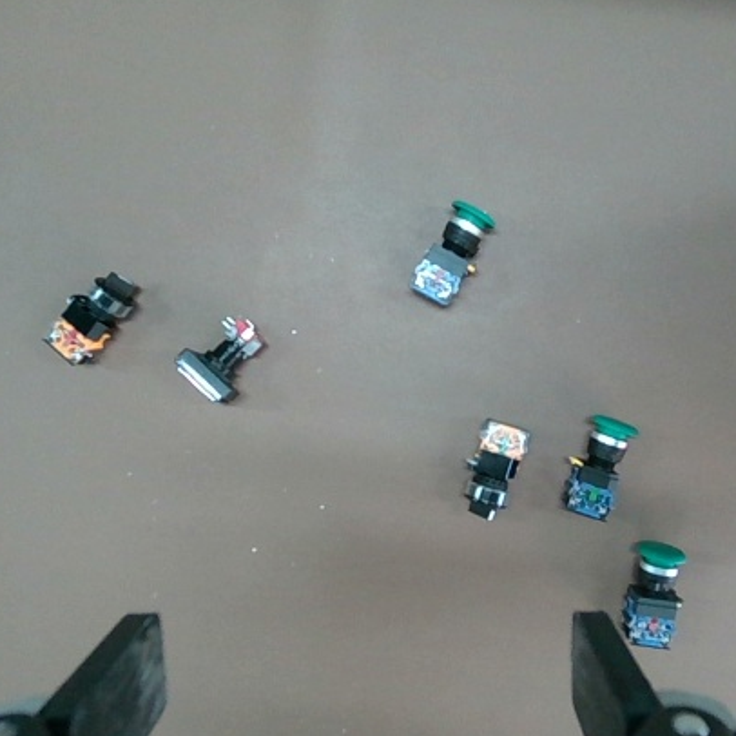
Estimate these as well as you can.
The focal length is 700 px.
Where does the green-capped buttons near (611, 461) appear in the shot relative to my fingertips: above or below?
Above

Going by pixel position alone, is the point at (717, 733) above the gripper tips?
No

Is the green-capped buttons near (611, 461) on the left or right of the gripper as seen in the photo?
Right

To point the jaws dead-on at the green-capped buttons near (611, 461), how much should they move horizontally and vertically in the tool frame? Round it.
Right 17 centimeters and down 5 centimeters

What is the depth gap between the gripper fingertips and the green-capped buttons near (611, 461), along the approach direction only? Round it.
38 centimeters

